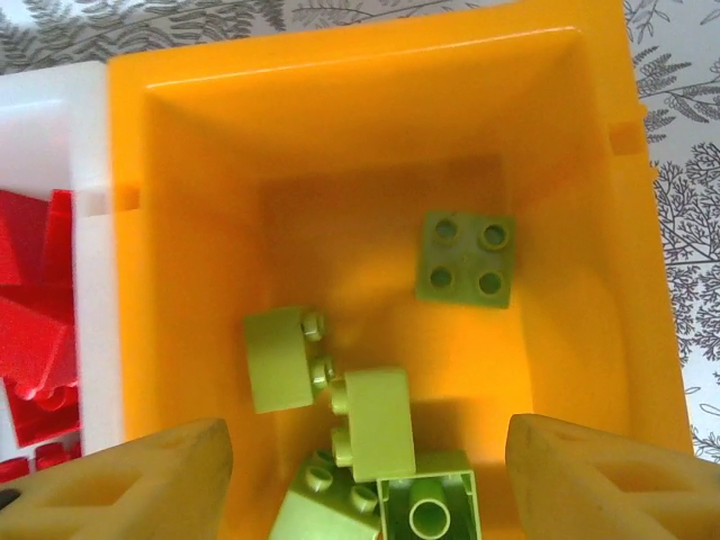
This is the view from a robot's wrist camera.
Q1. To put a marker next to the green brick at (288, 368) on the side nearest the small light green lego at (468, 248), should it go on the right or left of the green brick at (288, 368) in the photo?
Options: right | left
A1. right

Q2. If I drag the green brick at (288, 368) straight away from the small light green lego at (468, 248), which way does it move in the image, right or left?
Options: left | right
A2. left

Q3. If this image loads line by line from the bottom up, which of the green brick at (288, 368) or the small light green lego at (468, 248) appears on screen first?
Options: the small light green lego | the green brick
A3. the green brick

